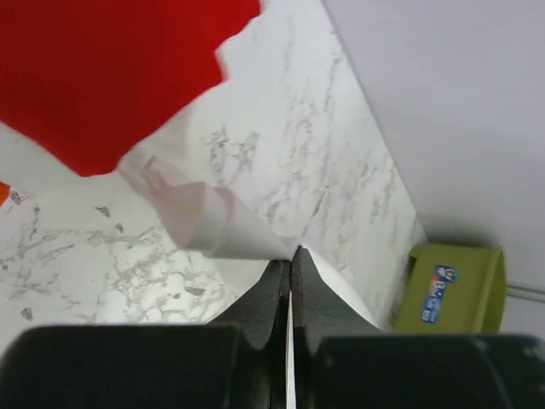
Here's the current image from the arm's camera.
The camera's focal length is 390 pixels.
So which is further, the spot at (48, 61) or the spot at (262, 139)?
The spot at (262, 139).
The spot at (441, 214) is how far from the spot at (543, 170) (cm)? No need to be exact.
24 cm.
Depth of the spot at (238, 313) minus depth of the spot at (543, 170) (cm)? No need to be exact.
-48 cm.
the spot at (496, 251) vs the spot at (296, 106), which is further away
The spot at (496, 251).
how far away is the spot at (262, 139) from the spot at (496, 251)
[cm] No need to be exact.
53 cm.
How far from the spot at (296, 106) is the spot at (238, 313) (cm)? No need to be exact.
44 cm.
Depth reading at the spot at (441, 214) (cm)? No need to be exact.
79 cm.
